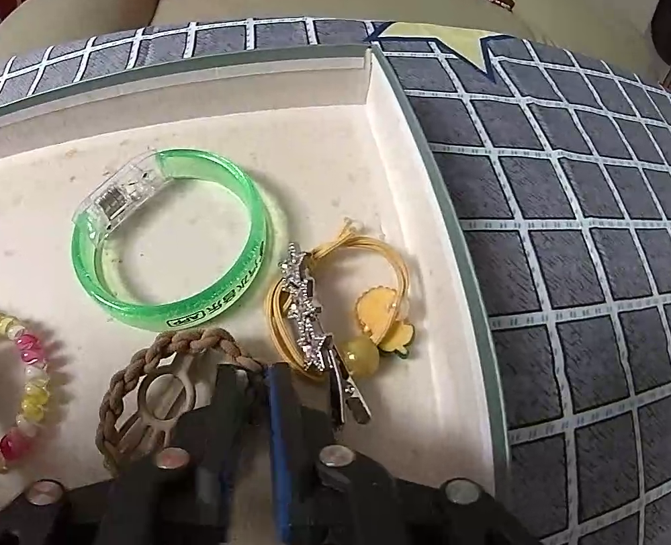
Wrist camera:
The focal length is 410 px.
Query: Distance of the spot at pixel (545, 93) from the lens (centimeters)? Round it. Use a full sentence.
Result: From the lens, the spot at pixel (545, 93) is about 22 centimeters away.
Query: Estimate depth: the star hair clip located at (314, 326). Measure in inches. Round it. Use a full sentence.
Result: The estimated depth of the star hair clip located at (314, 326) from the camera is 5 inches.
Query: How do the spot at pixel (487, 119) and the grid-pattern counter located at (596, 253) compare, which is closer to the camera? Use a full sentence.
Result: The nearer to the camera, of the spot at pixel (487, 119) and the grid-pattern counter located at (596, 253), is the grid-pattern counter located at (596, 253).
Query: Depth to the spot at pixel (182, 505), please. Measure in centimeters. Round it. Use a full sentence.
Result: The z-distance from the camera to the spot at pixel (182, 505) is 6 centimeters.
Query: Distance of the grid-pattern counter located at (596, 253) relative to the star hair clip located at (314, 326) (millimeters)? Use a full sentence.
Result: Measured in 3D, the distance from the star hair clip located at (314, 326) to the grid-pattern counter located at (596, 253) is 141 millimeters.
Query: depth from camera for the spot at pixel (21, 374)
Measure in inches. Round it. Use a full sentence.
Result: From the lens, the spot at pixel (21, 374) is about 5 inches away.
